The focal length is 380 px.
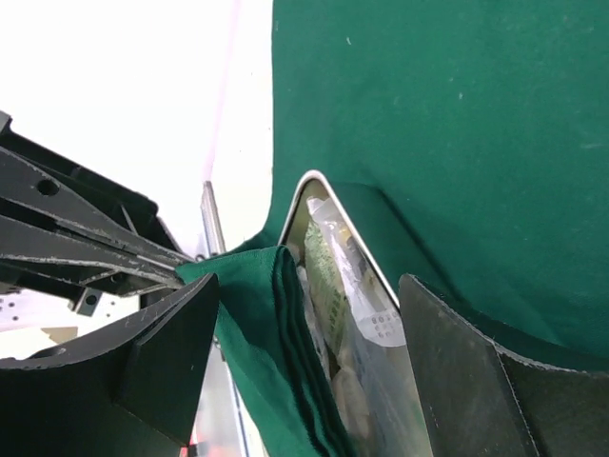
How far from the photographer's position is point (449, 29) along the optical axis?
0.19 m

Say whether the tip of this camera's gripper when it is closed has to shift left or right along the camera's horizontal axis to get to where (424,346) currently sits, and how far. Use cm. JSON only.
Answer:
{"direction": "right", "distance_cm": 3.6}

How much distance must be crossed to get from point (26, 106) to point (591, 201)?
781 millimetres

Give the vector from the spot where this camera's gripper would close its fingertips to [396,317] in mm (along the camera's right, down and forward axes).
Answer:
(41, 21, 25)

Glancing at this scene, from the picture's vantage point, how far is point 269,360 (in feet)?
0.47

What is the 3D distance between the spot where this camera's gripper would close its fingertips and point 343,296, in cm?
6.8

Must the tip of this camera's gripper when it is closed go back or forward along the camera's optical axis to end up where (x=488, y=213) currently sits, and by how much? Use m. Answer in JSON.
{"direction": "forward", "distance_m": 0.022}

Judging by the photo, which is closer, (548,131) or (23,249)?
(548,131)

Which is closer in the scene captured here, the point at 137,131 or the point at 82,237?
the point at 82,237

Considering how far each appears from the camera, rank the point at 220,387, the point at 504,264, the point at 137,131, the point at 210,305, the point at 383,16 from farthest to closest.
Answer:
1. the point at 137,131
2. the point at 220,387
3. the point at 383,16
4. the point at 504,264
5. the point at 210,305

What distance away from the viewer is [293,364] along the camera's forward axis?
0.14 meters

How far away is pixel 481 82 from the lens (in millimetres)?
175

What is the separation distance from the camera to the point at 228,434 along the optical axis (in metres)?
0.60

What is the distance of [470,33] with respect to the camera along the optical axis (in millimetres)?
180

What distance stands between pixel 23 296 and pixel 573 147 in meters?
0.60

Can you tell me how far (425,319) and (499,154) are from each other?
9.5 centimetres

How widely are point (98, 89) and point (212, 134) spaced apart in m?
0.21

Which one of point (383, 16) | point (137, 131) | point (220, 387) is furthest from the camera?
point (137, 131)

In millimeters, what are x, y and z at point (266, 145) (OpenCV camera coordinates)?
(-56, -111, 467)

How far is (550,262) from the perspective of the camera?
5.72 inches

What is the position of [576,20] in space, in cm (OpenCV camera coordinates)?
(9.8, -7.9, 13.7)

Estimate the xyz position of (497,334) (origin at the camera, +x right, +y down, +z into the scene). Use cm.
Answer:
(4.2, 2.2, 8.3)

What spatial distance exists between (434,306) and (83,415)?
86 mm

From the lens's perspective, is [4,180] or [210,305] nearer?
[210,305]

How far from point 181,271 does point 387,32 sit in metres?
0.20

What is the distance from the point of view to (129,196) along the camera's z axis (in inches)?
8.77

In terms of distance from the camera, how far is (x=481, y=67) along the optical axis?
0.571 ft
